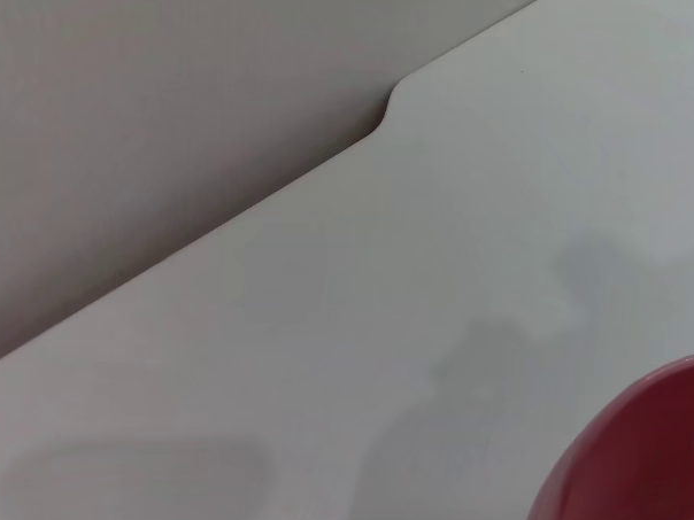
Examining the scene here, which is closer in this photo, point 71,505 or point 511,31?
point 71,505

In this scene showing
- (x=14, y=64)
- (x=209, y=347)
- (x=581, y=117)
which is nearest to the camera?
(x=14, y=64)

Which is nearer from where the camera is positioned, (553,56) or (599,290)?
(599,290)

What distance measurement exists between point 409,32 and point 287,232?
0.519ft

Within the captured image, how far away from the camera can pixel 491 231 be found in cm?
39.0

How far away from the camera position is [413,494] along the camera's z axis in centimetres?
29.4

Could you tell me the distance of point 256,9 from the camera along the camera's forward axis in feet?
1.084

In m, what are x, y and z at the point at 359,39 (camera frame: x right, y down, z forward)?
(0.007, -0.127, 0.405)

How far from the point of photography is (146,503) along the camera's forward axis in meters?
0.282

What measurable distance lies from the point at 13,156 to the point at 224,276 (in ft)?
0.370

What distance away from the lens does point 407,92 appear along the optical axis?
0.459 metres

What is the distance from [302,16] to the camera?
1.171 feet

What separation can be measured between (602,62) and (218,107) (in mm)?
291

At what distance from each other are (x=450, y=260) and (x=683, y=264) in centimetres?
12.9

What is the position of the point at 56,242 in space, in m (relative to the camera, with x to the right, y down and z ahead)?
(-0.136, -0.008, 0.332)

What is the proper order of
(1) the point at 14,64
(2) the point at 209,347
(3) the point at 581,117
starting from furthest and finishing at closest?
(3) the point at 581,117, (2) the point at 209,347, (1) the point at 14,64

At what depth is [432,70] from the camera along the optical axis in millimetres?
476

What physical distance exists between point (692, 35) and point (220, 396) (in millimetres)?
448

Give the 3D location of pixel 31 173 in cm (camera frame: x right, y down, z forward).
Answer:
(-13.2, -3.6, 29.5)

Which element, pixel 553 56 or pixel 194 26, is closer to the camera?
pixel 194 26

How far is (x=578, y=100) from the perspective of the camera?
1.540 ft

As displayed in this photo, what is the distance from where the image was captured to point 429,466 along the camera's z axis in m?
0.302

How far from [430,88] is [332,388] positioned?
0.232 meters
